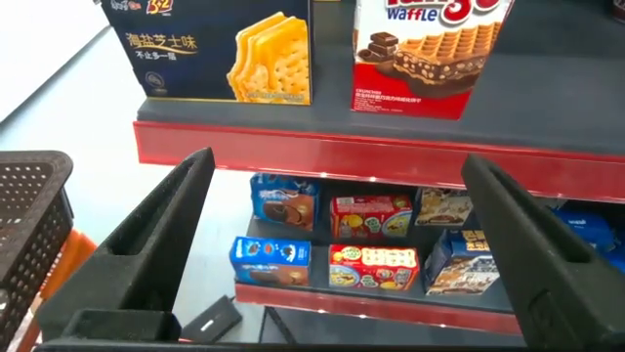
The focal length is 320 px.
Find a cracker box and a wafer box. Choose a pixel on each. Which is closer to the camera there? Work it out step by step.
Cracker box: at (225, 49), depth ≈ 25.9 cm
Wafer box: at (430, 49), depth ≈ 23.4 cm
Compare the depths: 23.4 < 25.9
Closer: wafer box
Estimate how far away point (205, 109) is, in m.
0.298
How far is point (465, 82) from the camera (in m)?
0.251
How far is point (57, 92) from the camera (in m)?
1.777
